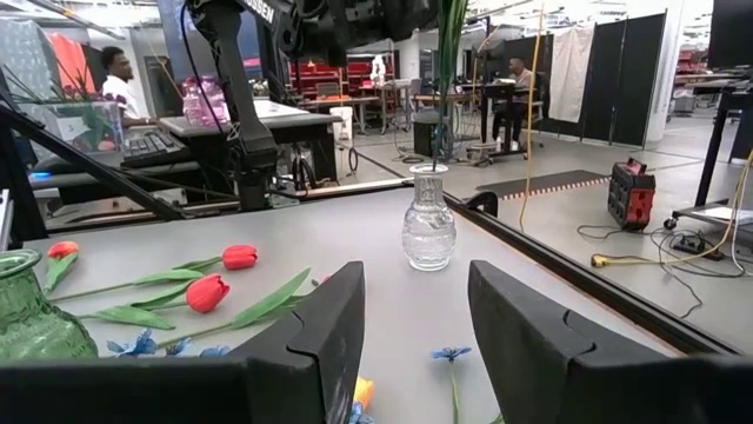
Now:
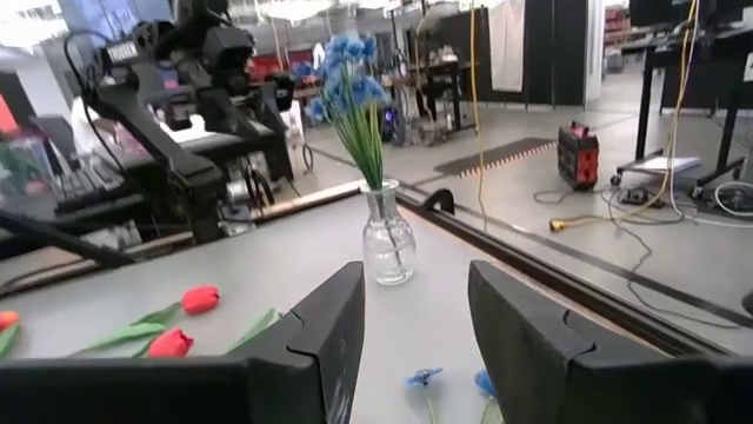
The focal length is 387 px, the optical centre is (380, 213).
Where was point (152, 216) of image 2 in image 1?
[203, 183]
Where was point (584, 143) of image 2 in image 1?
[639, 180]
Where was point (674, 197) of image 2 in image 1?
[735, 250]
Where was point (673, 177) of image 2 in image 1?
[737, 229]
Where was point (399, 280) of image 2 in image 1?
[434, 267]
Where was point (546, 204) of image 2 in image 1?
[590, 238]
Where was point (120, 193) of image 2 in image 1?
[179, 159]
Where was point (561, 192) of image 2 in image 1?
[608, 229]
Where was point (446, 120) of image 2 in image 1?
[495, 142]
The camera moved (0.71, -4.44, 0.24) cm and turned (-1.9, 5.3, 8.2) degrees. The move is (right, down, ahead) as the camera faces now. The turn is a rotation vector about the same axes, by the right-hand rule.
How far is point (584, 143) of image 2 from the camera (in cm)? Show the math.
In image 1: (639, 180)
Lens distortion: small
Without the rotation = (639, 180) rotated by (1.9, -5.3, -8.2) degrees = (584, 137)
Parallax in y = 137 - 143 = -6 px, too small to triangulate
Depth: about 307.1 cm
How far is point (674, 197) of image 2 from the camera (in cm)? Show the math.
In image 1: (735, 250)
Lens distortion: small
Without the rotation = (735, 250) rotated by (1.9, -5.3, -8.2) degrees = (675, 190)
Parallax in y = 190 - 197 = -7 px, too small to triangulate
Depth: about 272.3 cm
